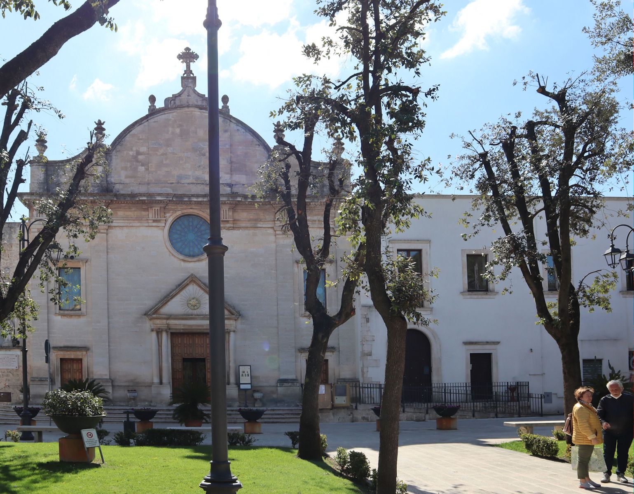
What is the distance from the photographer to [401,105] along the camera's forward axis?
11.8 meters

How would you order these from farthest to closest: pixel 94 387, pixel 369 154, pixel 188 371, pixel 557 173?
pixel 188 371 → pixel 94 387 → pixel 557 173 → pixel 369 154

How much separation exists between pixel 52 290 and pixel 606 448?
13.2 meters

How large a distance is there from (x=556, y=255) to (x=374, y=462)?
6.30 metres

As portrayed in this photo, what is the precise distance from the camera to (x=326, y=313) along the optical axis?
1672cm

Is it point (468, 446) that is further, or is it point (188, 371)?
point (188, 371)

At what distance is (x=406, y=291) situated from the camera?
11008 millimetres

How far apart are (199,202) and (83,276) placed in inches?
219

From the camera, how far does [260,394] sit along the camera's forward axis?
2991cm

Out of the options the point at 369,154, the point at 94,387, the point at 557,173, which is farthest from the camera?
the point at 94,387

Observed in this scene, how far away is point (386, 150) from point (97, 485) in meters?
7.11

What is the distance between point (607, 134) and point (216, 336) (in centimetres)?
1147

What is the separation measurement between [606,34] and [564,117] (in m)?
1.94

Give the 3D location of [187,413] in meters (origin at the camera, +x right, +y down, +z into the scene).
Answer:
(-3.86, 4.96, 22.02)

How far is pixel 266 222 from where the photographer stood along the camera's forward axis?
103ft

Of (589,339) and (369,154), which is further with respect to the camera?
(589,339)

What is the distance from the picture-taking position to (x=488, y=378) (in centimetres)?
3122

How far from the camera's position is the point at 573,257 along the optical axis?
3152cm

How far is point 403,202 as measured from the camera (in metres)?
11.7

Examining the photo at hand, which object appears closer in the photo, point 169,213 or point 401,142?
point 401,142

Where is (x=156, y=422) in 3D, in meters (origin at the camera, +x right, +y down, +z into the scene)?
(-5.83, 6.37, 26.84)

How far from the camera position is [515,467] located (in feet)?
49.0

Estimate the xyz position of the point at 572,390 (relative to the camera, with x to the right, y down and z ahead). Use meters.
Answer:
(5.58, 3.12, 16.12)
